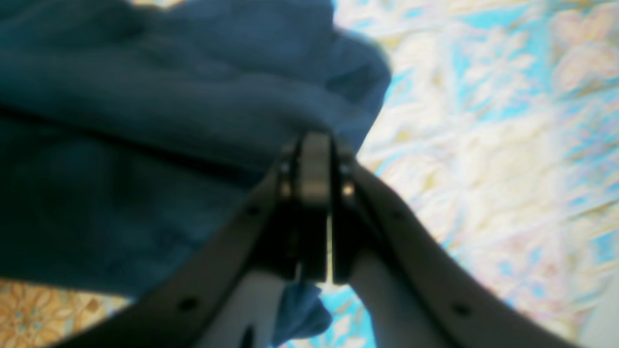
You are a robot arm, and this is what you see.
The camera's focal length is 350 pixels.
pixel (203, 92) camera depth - 19.5 cm.
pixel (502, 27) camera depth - 27.4 cm.
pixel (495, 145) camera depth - 27.7 cm.
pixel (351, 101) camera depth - 22.1 cm.
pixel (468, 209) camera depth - 27.5 cm.
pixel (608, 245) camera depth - 30.7 cm.
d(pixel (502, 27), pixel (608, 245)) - 22.5 cm.
